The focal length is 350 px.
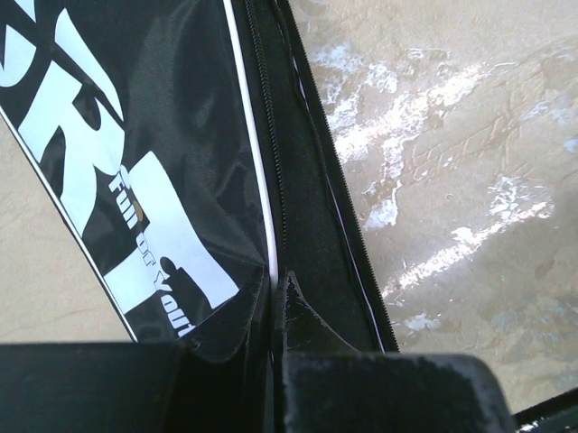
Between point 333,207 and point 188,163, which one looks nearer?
point 188,163

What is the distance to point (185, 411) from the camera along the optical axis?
3.7 cm

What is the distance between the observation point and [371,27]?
0.211m

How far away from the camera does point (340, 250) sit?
22.2 cm

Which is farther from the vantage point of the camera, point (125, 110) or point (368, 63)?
point (368, 63)

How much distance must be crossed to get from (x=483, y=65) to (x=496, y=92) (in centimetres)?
1.7

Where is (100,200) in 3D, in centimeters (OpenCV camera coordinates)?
(-12.0, -1.2, 21.6)

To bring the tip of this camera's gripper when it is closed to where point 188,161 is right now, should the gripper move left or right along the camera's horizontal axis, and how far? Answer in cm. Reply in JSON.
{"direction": "left", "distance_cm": 4.6}

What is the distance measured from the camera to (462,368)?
32 mm

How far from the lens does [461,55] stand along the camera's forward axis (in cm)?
20.4

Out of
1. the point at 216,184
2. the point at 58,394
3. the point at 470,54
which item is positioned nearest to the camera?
the point at 58,394

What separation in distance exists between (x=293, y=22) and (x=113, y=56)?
10.7 centimetres

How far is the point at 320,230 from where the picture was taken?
0.220 m

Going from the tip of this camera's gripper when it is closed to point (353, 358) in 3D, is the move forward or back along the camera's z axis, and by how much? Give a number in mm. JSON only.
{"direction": "back", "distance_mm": 116}

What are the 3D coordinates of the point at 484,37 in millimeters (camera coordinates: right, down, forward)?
(110, -106, 202)

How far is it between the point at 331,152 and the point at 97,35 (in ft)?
0.475

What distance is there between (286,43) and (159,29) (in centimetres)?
8.0

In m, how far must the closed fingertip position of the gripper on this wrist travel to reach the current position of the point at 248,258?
0.026

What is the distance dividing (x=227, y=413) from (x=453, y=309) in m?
0.188

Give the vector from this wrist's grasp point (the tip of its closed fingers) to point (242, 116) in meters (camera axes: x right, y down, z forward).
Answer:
(-0.014, -0.068, 0.003)

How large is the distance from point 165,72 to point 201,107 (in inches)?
1.12

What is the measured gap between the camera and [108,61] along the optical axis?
0.188 meters

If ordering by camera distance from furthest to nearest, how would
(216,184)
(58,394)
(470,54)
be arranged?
1. (470,54)
2. (216,184)
3. (58,394)

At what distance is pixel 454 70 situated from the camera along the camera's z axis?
205 mm

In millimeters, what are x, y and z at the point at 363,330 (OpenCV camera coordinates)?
(43, 69, 219)

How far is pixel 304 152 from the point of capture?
224mm

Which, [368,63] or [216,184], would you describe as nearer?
[216,184]
